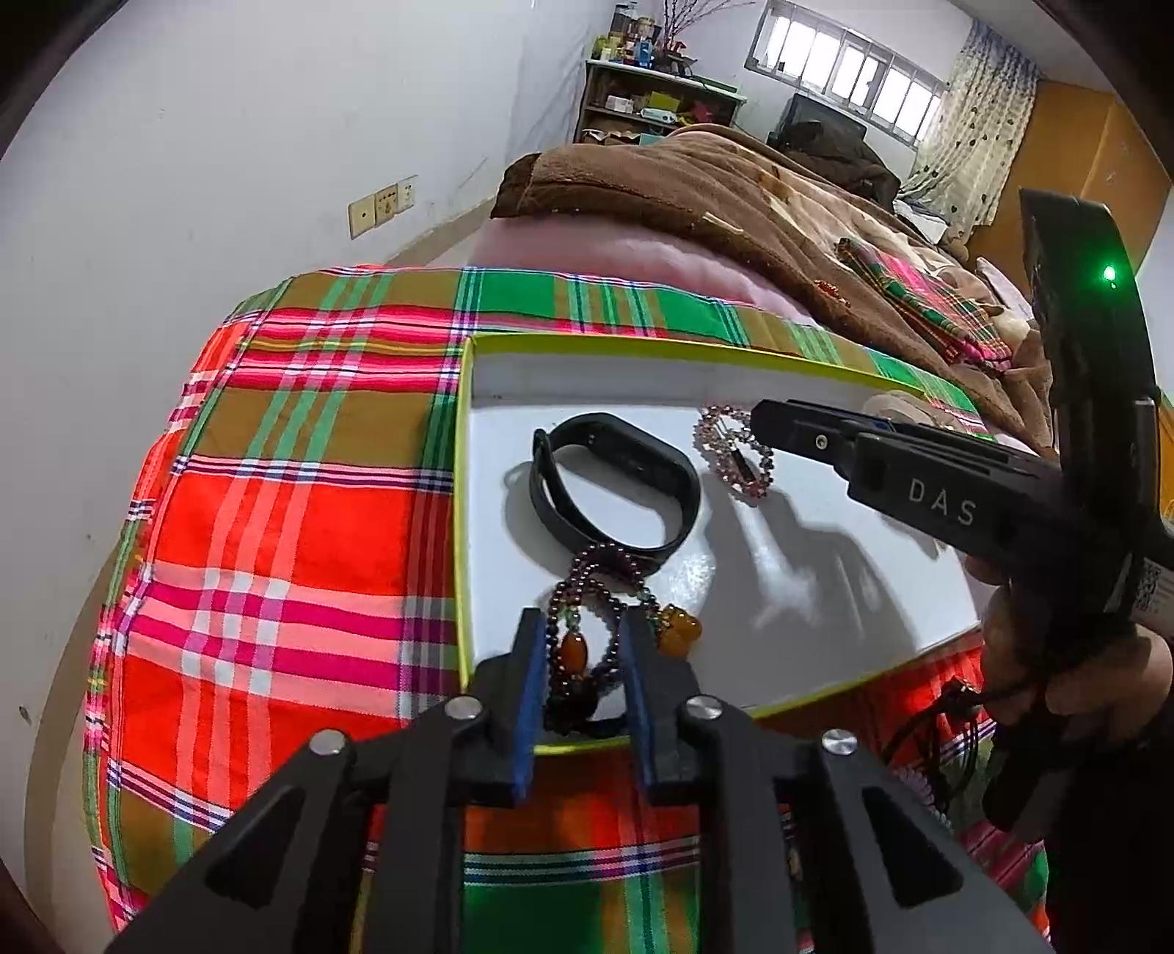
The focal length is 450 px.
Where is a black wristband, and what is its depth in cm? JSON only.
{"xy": [621, 445], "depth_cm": 17.0}
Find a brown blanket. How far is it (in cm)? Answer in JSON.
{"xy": [711, 187], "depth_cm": 39.9}
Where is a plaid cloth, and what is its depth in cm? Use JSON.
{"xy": [279, 597], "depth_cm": 12.7}
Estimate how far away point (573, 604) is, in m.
0.132
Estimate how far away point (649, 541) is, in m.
0.166
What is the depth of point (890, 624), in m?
0.164
